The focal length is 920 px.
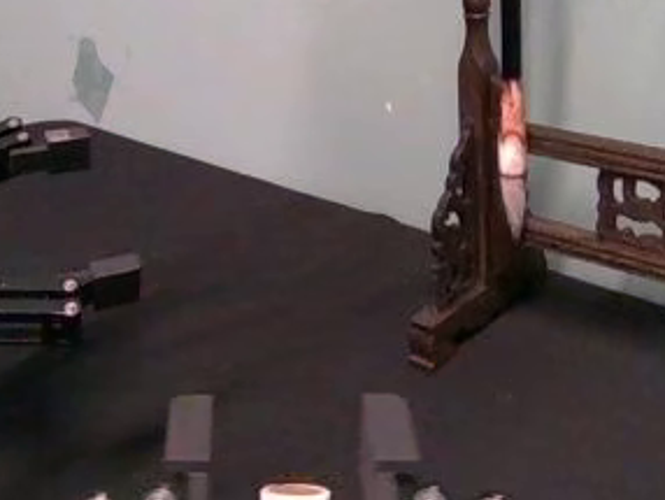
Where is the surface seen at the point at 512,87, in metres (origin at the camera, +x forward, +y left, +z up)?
(0.389, -0.075, 0.069)

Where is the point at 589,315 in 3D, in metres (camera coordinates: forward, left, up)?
(0.470, -0.125, -0.030)

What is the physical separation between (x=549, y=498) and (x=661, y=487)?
0.041 m

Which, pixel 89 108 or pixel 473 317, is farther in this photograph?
pixel 89 108

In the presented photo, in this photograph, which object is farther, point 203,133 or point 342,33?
point 203,133

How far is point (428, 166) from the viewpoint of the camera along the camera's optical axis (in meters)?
0.548

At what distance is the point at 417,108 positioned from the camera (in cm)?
53.6

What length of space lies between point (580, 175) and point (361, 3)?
0.166 metres

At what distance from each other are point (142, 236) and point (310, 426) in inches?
8.84

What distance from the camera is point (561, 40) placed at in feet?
1.474

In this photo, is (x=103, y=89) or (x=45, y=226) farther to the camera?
(x=103, y=89)

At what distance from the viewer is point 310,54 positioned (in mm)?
579

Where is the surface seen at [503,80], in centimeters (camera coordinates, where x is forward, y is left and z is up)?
(39.1, -7.2, 7.3)

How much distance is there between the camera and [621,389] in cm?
41.9

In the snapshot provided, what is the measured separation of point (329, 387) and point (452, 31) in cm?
20.3

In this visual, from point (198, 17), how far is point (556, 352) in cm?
35.1

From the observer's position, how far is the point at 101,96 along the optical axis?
0.774m

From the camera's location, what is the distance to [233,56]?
63.0cm

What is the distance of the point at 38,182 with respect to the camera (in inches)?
27.25

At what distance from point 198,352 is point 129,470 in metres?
0.084

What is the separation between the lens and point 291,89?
60.2cm

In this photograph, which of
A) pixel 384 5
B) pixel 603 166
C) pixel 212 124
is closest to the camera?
pixel 603 166

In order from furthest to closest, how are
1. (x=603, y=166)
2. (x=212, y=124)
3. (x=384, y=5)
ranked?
(x=212, y=124) → (x=384, y=5) → (x=603, y=166)
